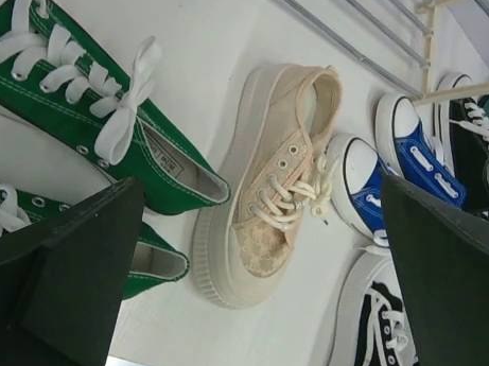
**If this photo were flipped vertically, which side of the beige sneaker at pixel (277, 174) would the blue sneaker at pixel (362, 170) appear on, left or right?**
right

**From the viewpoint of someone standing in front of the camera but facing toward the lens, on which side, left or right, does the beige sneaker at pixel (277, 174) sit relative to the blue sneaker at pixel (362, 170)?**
right

